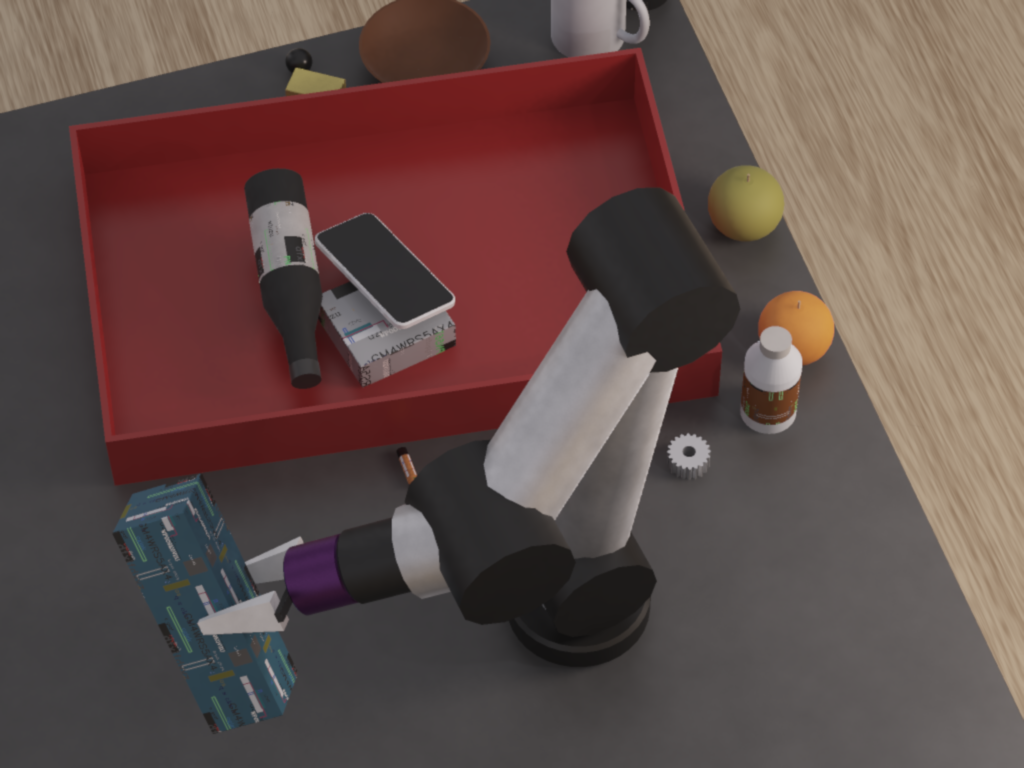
Measured from the camera, the bottle at x=287, y=266 is 290 cm away.
From where the picture was taken, pixel x=610, y=468 is about 253 cm away.
The actual distance between pixel x=207, y=230 and the bottle at x=287, y=266 is close to 17 cm.
Measured from the camera, the closer of the box at x=196, y=587 and the phone at x=384, y=270 is the box.
Measured from the camera, pixel x=445, y=377 is 292 cm away.
From where the picture was taken, pixel x=305, y=569 is about 243 cm away.
